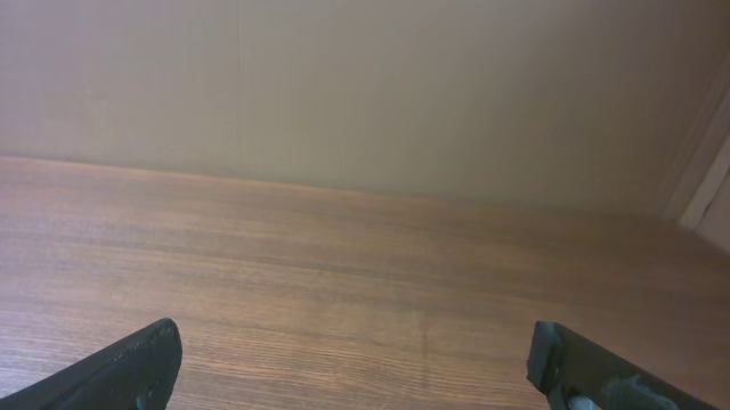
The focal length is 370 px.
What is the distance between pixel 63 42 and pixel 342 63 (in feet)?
1.424

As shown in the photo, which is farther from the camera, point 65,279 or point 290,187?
point 290,187

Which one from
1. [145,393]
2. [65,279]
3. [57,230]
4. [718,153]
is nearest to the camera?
[145,393]

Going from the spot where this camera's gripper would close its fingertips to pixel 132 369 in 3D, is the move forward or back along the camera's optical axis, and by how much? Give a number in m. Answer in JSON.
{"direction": "back", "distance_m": 0.020}

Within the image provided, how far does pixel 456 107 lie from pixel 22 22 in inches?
26.65

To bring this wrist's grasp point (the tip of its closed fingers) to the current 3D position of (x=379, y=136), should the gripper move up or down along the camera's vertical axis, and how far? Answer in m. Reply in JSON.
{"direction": "up", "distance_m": 0.148}

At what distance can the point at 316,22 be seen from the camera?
1.781ft

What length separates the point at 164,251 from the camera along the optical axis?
0.434 m

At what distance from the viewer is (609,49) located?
54.1cm

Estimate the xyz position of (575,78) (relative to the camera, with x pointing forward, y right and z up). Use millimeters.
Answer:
(561, 328, 193)

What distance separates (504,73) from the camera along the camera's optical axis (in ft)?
1.847

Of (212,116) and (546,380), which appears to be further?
(212,116)

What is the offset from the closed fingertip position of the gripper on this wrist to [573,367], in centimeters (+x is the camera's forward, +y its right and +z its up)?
(-1.5, 4.6, -0.1)

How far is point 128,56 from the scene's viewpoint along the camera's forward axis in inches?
22.52

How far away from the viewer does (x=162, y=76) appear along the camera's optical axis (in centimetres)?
58.4

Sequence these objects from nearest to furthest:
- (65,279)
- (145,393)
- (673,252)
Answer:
(145,393)
(65,279)
(673,252)

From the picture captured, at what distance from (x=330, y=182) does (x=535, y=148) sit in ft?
1.148

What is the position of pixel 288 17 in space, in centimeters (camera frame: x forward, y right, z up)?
(54.2, -10.8, 27.5)

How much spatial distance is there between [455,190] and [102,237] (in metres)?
0.525

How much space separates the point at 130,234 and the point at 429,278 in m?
0.373

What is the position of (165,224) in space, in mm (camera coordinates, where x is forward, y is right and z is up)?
(487, -258, -27)

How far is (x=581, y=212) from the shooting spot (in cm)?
64.5

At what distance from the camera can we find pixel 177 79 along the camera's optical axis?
0.585 m

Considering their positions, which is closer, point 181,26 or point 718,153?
point 181,26

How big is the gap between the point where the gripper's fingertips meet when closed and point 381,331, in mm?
270

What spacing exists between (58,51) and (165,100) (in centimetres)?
17.1

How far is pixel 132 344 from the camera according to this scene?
7.6 centimetres
